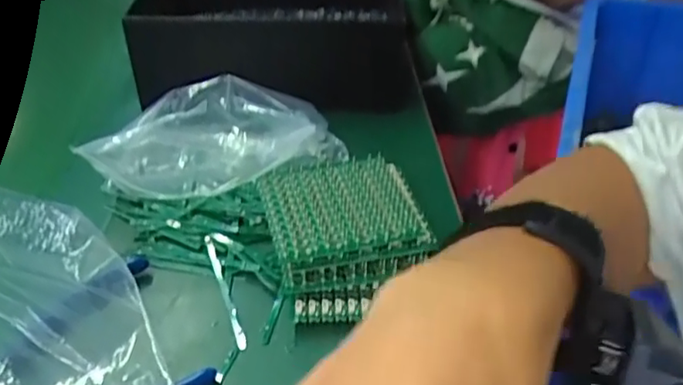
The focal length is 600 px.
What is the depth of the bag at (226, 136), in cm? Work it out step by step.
Endpoints: (93, 167), (314, 106)
Physical size ≈ 16.3 cm
Size in pixels = √((314 − 93)² + (167 − 106)²) = 229 px
Distance from the camera = focal length × physical size / size in pixels = 600 × 16.3 / 229 = 42.7 cm
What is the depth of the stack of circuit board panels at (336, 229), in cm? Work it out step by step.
Endpoints: (321, 165), (357, 321)
Physical size ≈ 10.0 cm
Size in pixels = √((357 − 321)² + (321 − 165)²) = 160 px
Distance from the camera = focal length × physical size / size in pixels = 600 × 10.0 / 160 = 37.5 cm
